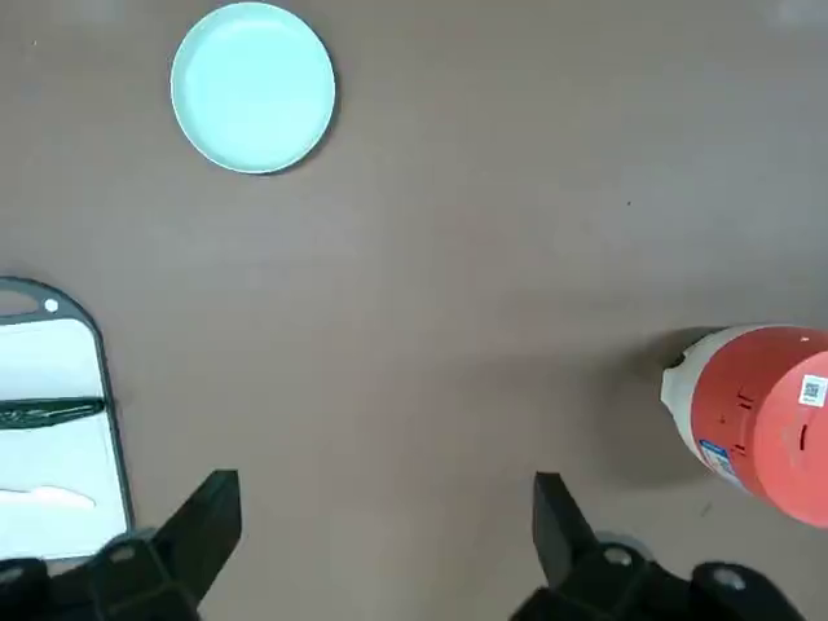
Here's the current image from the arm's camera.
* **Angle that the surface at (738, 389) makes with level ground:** 86 deg
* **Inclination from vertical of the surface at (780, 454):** 86 deg
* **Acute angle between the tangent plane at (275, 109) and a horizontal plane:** 1 deg
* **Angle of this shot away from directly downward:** 5 deg
